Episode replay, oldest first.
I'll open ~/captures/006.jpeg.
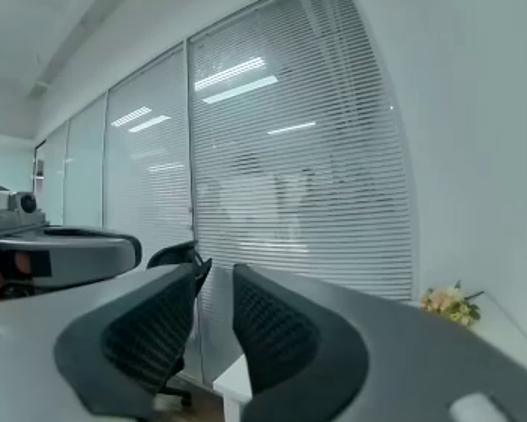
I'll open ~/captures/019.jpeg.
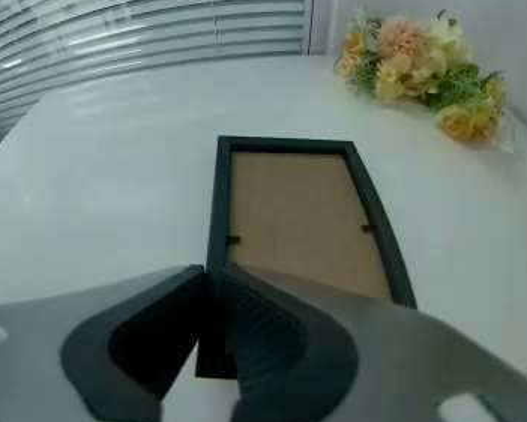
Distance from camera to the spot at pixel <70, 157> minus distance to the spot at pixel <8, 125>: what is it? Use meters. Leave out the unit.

-0.13

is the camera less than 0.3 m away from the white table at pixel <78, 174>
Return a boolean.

true

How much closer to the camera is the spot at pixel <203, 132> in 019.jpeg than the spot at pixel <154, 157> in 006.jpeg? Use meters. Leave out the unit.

1.25

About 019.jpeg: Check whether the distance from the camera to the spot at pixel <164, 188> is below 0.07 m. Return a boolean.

false

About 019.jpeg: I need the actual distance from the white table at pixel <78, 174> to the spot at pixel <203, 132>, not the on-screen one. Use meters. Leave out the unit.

0.13

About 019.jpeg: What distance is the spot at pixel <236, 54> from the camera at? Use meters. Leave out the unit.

0.33

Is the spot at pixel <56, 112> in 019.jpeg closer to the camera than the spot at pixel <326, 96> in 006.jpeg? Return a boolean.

true

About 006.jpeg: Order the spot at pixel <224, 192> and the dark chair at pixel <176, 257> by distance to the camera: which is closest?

dark chair at pixel <176, 257>

